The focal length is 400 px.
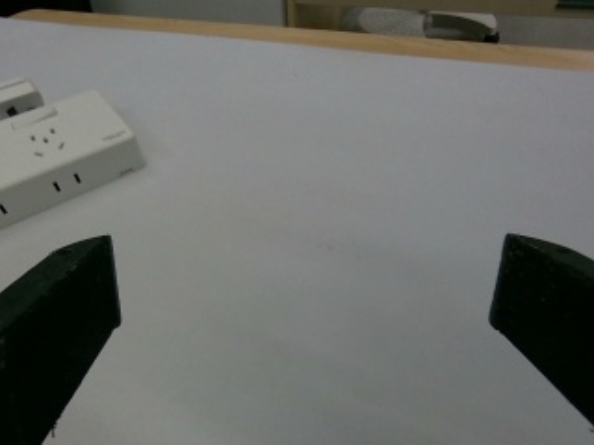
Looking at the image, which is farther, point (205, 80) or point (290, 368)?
point (205, 80)

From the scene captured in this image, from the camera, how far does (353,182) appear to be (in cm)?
24.3

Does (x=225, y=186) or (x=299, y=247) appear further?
(x=225, y=186)

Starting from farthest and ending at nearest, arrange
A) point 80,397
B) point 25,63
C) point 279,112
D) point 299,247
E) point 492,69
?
1. point 25,63
2. point 492,69
3. point 279,112
4. point 299,247
5. point 80,397

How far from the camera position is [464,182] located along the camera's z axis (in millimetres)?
241

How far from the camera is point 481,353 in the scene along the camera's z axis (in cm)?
16.6

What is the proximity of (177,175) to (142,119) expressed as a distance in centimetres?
8.3

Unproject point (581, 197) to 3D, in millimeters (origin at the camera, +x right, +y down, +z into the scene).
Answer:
(154, -14, 230)

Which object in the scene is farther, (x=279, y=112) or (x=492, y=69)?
(x=492, y=69)

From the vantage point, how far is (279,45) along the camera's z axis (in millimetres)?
396

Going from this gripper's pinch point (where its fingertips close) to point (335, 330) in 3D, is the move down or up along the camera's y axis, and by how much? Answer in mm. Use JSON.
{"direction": "down", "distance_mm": 38}

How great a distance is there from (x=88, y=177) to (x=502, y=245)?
0.235 metres

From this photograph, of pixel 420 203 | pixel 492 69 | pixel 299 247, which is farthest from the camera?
pixel 492 69

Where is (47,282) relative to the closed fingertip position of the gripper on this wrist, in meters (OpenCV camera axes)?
(-0.044, 0.002, -0.046)

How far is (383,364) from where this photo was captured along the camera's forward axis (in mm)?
163

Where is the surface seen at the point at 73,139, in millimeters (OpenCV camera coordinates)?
(-141, -52, 242)

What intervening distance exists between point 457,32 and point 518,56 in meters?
1.709

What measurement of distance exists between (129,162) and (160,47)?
0.216 metres

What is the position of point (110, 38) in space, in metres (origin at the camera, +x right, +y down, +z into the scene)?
(-0.210, -0.208, 0.436)

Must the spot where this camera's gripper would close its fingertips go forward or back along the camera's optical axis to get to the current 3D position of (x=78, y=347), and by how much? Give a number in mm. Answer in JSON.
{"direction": "back", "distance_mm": 40}

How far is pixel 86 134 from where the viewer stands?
24.6 centimetres

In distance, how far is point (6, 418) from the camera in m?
0.056

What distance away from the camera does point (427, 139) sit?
0.273 meters

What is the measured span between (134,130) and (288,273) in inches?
7.03

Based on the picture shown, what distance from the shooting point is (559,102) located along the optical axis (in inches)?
11.83

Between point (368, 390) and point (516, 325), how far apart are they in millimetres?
79

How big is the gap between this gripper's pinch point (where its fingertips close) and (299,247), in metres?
0.095
